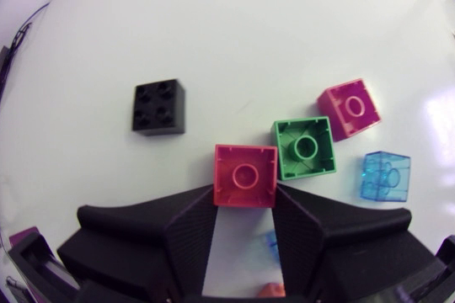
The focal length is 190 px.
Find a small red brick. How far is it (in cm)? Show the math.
Position in the image: (245, 176)
Edge pixels: (244, 206), (246, 145)
Apparent span = √((246 − 244)² + (206 − 145)²) = 61 px
True span ≈ 3.2 cm
Distance = focal length × true span ÷ apparent span = 190 × 3.2 ÷ 61 = 10.0 cm
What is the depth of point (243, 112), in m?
0.123
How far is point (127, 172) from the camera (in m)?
0.118
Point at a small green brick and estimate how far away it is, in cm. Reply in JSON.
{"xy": [304, 146], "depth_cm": 10.7}
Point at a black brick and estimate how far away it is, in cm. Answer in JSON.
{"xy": [160, 108], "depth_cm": 10.4}
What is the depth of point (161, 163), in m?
0.118
